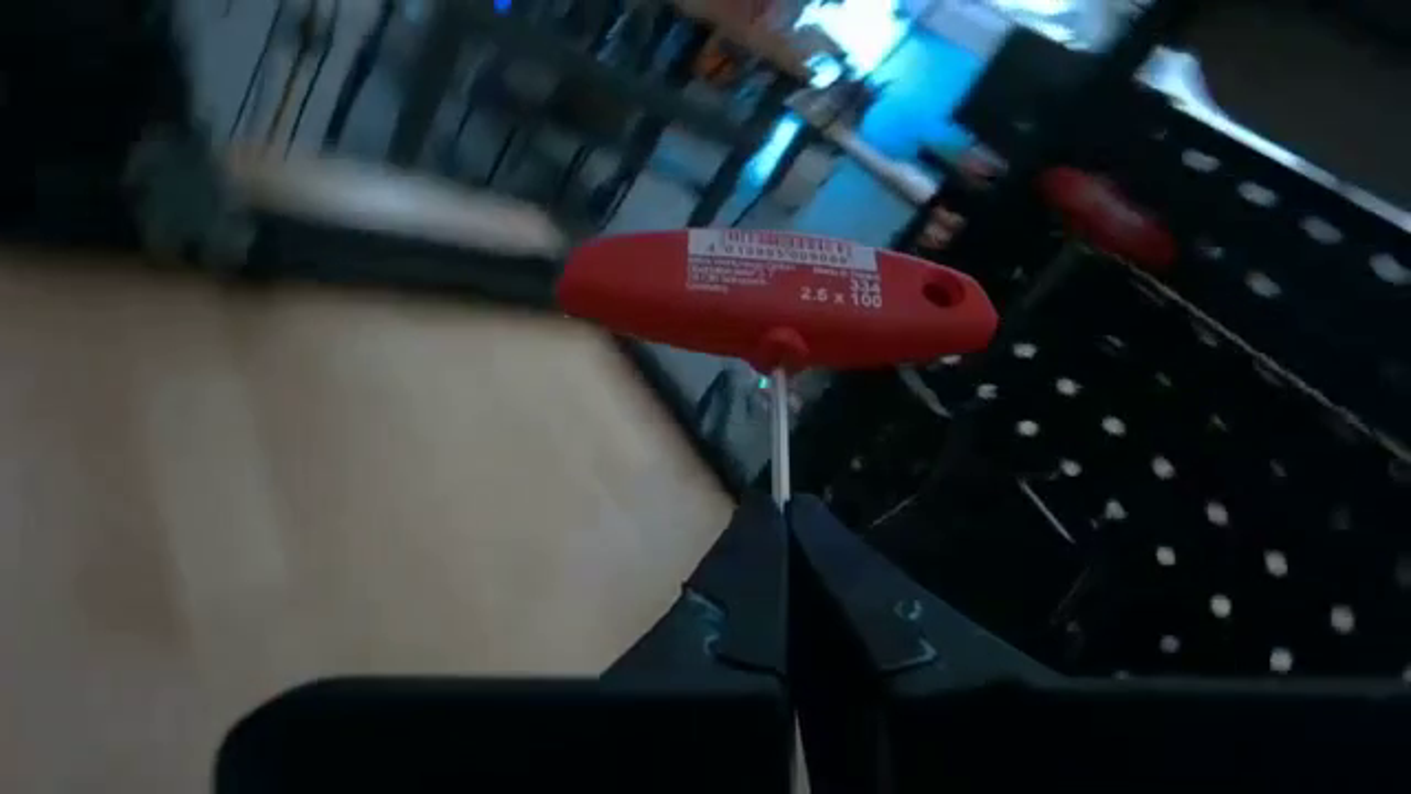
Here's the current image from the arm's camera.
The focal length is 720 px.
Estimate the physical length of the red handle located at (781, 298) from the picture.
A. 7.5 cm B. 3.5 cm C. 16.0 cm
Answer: A
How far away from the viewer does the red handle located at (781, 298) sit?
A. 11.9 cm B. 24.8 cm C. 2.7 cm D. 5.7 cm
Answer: A
